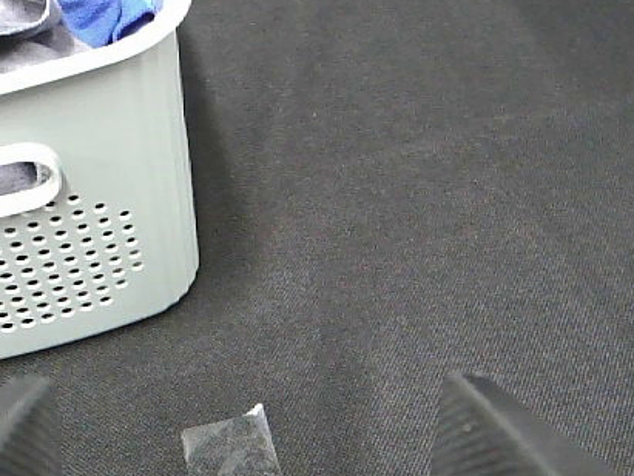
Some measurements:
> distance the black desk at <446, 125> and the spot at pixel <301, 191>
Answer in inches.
4.7 inches
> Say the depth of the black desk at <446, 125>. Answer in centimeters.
54.0 centimeters
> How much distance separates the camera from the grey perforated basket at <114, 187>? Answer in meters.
0.337 meters
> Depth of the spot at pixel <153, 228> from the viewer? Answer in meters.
0.372 meters
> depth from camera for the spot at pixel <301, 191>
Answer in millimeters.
496 millimeters
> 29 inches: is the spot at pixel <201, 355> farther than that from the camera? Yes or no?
no
